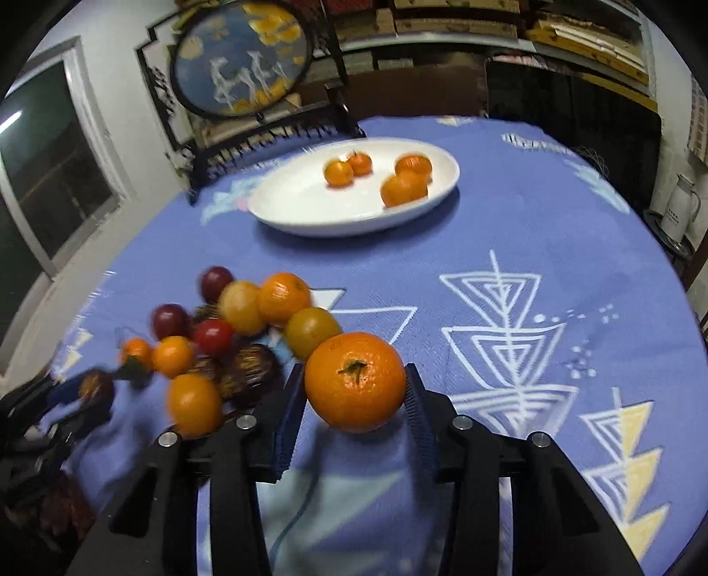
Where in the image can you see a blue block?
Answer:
No blue block in view, so I can't say.
Point x=453, y=302 — depth?
Answer:
18.9 centimetres
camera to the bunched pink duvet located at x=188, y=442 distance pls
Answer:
I don't see any bunched pink duvet in this image.
